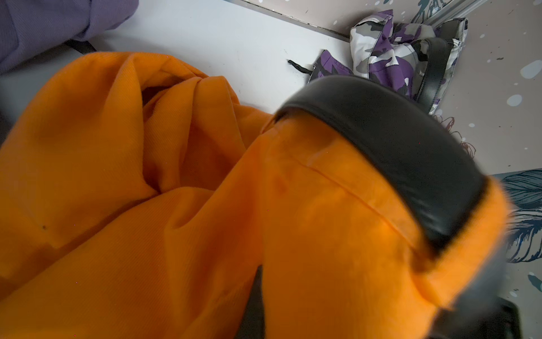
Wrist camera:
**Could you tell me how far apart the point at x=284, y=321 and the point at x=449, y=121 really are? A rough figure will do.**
73 centimetres

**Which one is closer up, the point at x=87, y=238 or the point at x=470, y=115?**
the point at x=87, y=238

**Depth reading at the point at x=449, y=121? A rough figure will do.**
55 centimetres

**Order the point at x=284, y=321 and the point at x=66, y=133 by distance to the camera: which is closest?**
the point at x=284, y=321

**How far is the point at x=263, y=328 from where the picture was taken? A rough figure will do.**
6 centimetres

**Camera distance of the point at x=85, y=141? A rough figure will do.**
12 centimetres

